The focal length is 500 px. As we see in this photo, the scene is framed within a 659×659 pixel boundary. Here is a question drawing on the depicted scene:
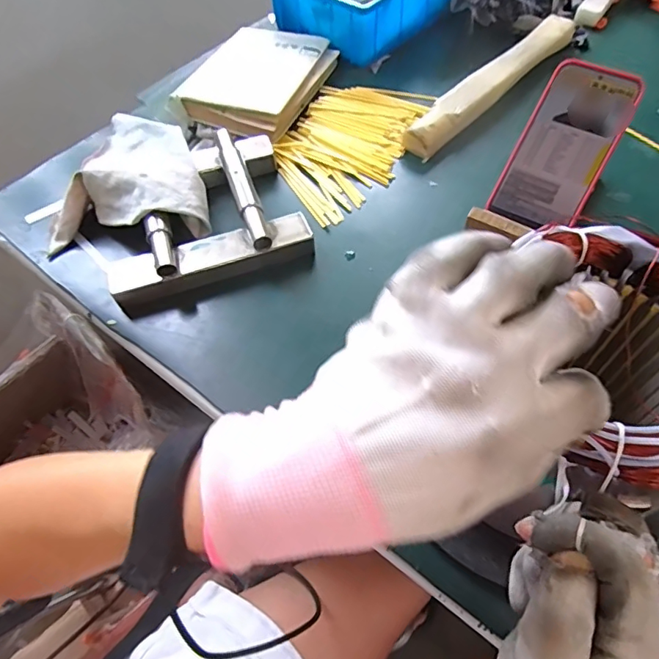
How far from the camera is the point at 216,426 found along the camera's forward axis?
0.20 m

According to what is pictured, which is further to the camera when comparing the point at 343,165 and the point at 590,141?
the point at 343,165

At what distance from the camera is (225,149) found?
0.54 m

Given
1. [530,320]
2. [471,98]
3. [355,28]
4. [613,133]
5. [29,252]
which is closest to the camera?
[530,320]

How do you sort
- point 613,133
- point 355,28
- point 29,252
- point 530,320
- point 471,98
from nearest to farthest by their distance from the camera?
point 530,320
point 613,133
point 29,252
point 471,98
point 355,28

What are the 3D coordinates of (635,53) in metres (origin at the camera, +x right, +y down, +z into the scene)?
(0.412, -0.372, 0.672)

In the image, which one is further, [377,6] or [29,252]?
[377,6]

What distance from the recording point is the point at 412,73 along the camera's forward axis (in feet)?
2.30

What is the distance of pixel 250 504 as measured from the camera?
173 millimetres

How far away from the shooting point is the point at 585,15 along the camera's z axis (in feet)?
2.32

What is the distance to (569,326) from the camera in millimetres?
164

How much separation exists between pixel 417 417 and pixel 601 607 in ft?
0.37

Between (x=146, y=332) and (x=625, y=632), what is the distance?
1.351 feet

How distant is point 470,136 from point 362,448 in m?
0.53

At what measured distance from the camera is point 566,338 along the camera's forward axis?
16.6 centimetres

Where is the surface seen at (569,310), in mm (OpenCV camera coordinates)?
(79, -6, 165)

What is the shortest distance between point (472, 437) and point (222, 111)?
0.55 m

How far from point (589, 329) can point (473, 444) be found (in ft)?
0.18

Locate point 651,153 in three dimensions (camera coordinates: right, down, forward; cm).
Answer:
(35.5, -19.4, 55.1)

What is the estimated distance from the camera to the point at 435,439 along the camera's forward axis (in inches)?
6.49

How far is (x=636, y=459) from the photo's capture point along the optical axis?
0.699 ft

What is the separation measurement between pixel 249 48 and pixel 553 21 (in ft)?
1.35

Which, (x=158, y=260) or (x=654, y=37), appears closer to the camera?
(x=158, y=260)
